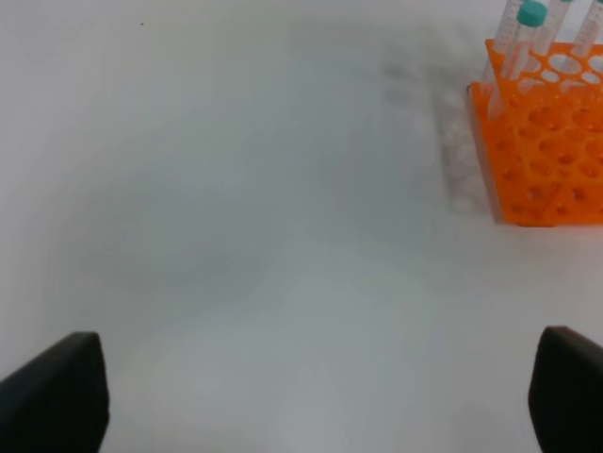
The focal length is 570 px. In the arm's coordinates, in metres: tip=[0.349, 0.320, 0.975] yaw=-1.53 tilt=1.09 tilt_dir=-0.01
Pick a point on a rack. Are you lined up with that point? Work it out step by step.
Rack: pixel (546, 142)
Going straight down, the gripper lands: below the image
Offset right in the image ≈ 0.207 m
Offset up in the image ≈ 0.286 m
Image right, in the arm's axes = (cos(yaw), sin(yaw)) = (cos(-1.53), sin(-1.53)) = (0.041, -0.999)
Image up, in the arm's axes = (-sin(yaw), cos(yaw)) = (0.999, 0.041)
Move = offset right × image right + offset up × image up = 0.207 × (0.041, -0.999) + 0.286 × (0.999, 0.041) = (0.294, -0.195) m
Target = tip + move = (0.349, 0.320) + (0.294, -0.195) = (0.643, 0.125) m
Distance to move = √(0.294² + (-0.195)²) = 0.353 m
Lined up (within 0.02 m)? 0.353 ≥ 0.02, so no
